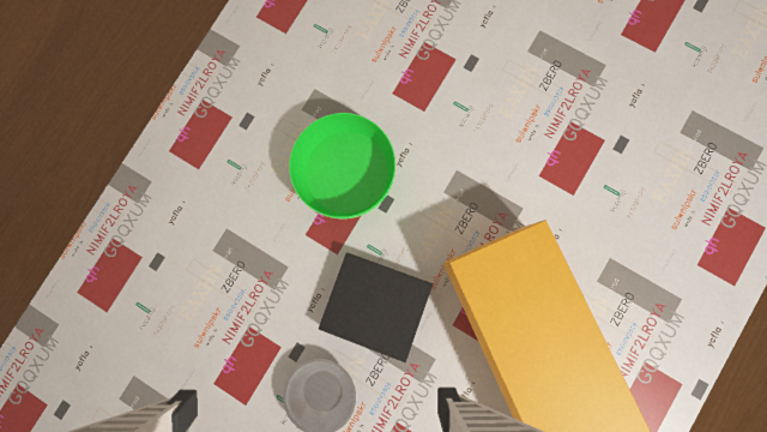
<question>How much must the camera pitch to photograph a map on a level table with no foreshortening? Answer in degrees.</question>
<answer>7 deg</answer>
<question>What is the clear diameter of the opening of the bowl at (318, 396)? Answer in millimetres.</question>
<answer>74 mm</answer>
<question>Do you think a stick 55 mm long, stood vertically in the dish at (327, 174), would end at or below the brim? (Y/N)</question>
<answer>N</answer>
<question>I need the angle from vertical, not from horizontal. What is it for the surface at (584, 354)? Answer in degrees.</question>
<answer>90 deg</answer>
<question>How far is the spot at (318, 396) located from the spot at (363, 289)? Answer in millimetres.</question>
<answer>134 mm</answer>
